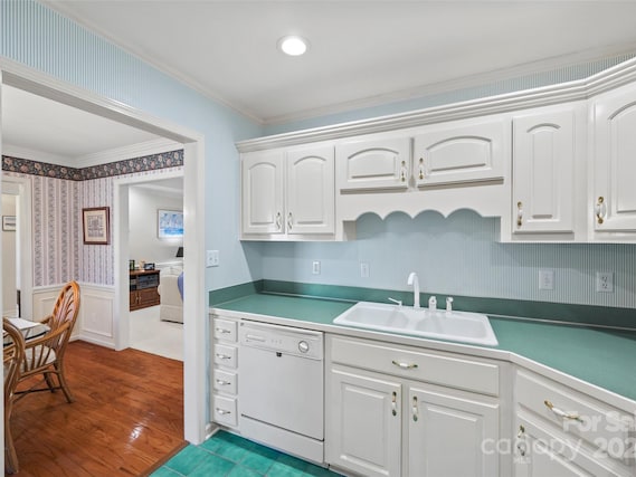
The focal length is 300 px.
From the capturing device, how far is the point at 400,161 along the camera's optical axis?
74.3 inches

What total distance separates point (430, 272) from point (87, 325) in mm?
4526

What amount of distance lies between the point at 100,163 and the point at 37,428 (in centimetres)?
303

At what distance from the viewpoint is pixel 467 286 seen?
6.60ft

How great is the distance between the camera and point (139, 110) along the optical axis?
1705mm

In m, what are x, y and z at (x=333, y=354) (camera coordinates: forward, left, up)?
(1.75, -0.09, -0.69)

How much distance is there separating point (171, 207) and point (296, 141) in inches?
261

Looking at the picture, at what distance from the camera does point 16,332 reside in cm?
190

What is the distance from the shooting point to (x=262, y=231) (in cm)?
238

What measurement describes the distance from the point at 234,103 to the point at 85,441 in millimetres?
2713

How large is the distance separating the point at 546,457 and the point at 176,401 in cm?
267

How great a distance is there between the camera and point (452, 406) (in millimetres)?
1466

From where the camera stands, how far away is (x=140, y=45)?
1651 millimetres

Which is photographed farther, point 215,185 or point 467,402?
point 215,185

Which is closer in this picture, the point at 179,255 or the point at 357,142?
the point at 357,142

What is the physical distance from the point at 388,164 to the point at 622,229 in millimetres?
1176

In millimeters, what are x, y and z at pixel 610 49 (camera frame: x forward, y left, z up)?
(1645, -1647, 1063)

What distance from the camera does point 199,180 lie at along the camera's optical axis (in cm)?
207

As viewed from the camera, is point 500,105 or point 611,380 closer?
point 611,380

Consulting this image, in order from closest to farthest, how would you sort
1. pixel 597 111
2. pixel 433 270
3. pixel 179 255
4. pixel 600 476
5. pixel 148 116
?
pixel 600 476, pixel 597 111, pixel 148 116, pixel 433 270, pixel 179 255

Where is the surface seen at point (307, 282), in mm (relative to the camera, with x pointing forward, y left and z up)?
(2564, 86, -377)

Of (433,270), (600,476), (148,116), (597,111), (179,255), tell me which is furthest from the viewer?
(179,255)

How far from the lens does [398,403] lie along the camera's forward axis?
5.19ft
